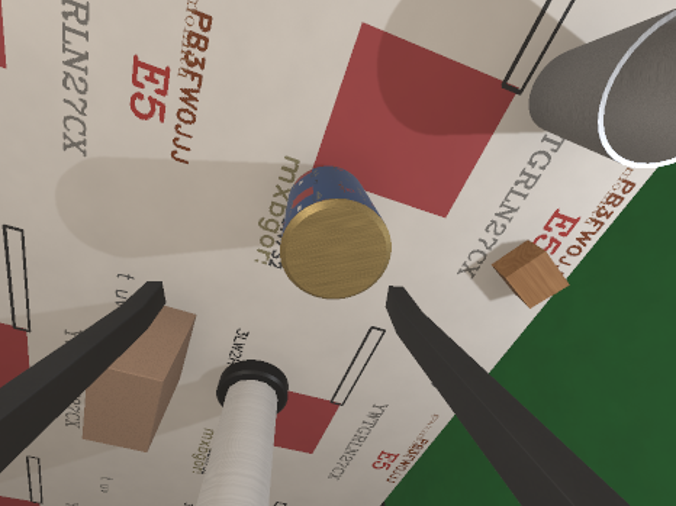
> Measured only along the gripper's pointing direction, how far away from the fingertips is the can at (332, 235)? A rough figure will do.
Roughly 7 centimeters.
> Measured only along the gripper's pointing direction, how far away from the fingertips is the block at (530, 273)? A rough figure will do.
Roughly 15 centimeters.
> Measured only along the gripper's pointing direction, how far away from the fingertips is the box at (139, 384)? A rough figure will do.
Roughly 9 centimeters.
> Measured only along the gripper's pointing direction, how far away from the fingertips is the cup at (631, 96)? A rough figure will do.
Roughly 15 centimeters.
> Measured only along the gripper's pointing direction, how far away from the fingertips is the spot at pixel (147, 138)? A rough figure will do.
Roughly 18 centimeters.
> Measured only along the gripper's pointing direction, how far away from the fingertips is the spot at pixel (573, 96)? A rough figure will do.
Roughly 11 centimeters.
